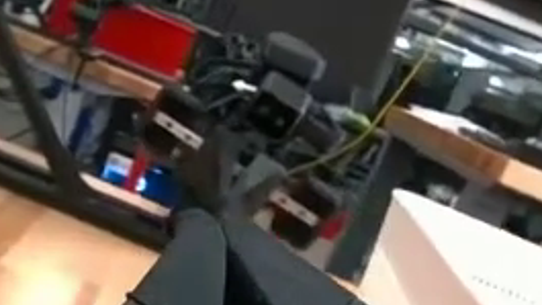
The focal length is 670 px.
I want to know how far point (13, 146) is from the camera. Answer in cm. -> Close to 70.9 centimetres.
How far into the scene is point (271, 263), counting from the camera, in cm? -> The depth is 8.6 centimetres.
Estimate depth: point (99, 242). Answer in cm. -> Approximately 59.0 centimetres.
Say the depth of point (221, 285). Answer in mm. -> Somewhere near 80 millimetres.
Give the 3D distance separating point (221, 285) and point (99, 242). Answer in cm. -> The distance is about 53.6 centimetres.
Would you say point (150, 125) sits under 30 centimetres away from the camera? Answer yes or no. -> no
